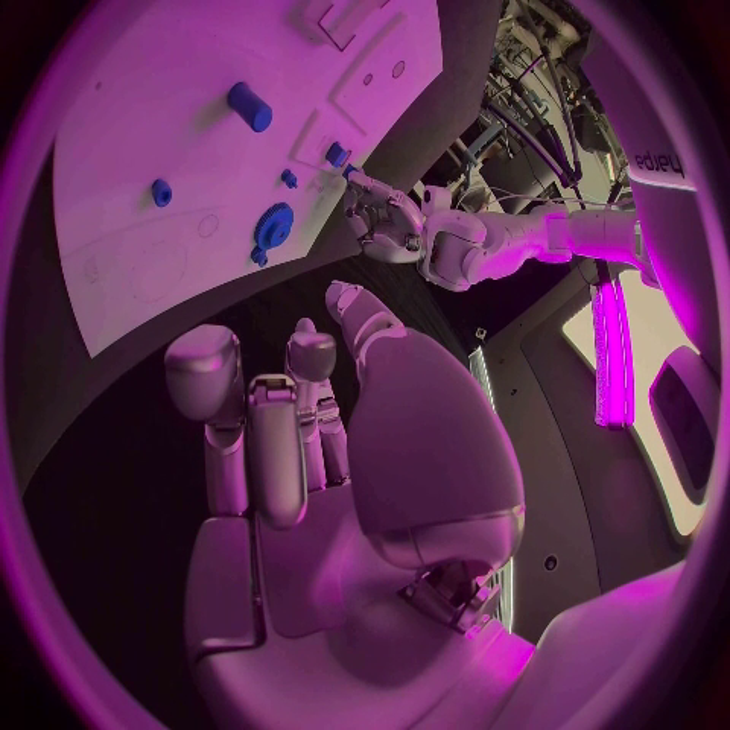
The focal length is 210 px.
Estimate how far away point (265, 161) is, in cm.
15.4
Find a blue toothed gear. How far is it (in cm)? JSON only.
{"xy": [272, 228], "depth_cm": 23.0}
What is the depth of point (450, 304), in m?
2.650
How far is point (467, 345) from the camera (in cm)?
271.9
